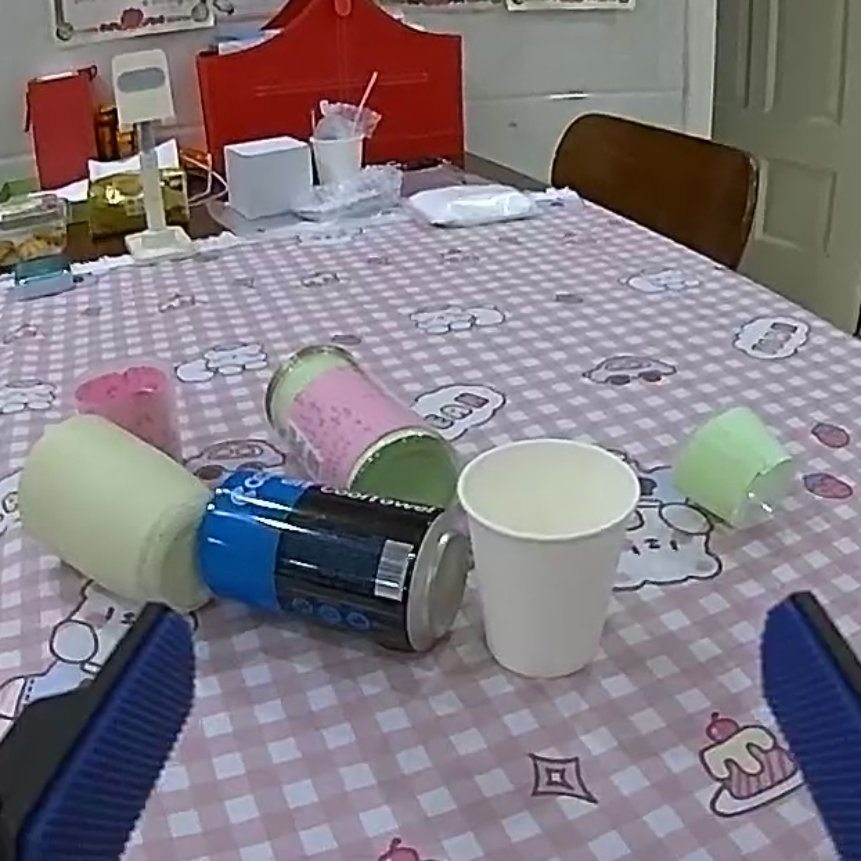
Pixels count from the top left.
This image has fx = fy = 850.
How long does the white paper cup at (553, 557) measure from end to end? Round it. Maybe 10 centimetres.
How far is the pink-green tin from me, looking through this camera? Round it. 43 centimetres.
how far the blue can at (335, 557) from the white paper cup at (553, 557)
Round it. Just about 10 centimetres.
For a two-finger grasp, how wide is the white paper cup at (553, 557)? Round it. Maybe 6 centimetres.
Between the small green cup at (731, 467) and the pale green cup at (111, 511), which is at greater depth? The small green cup sits farther back.
For my lab report, what is the width of the small green cup at (731, 467)? Round it. The small green cup at (731, 467): about 6 centimetres.
ok so the white paper cup at (553, 557) and the pink cup at (130, 403), which one is further away from the camera in this shot It would be the pink cup.
From this vantage point, how far off is the pink checked tablecloth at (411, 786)? Round it. Looks like 31 centimetres.
